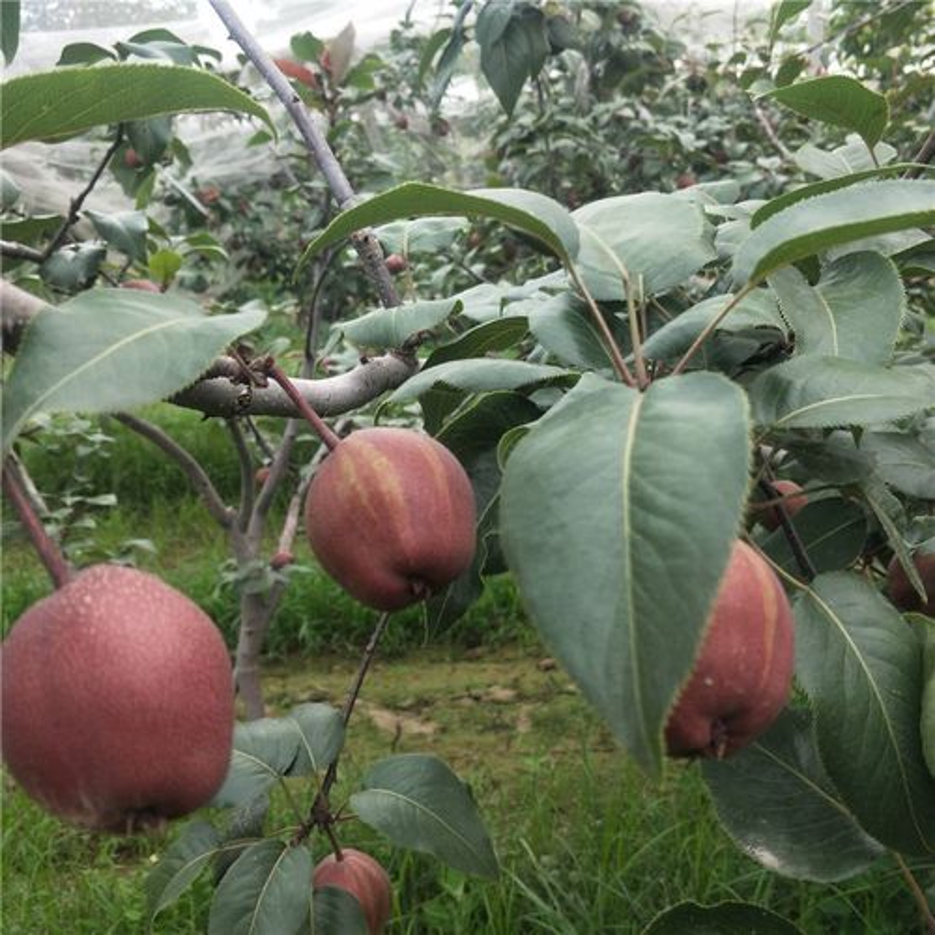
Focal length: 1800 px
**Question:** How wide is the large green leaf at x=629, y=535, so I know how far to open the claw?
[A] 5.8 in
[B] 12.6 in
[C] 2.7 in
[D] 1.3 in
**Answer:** [C]

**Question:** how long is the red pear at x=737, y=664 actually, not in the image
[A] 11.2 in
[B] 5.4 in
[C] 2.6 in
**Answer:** [C]

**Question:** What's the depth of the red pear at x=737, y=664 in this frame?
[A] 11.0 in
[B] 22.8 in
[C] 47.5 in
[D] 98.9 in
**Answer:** [B]

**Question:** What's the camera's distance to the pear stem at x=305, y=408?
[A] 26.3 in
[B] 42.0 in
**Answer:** [A]

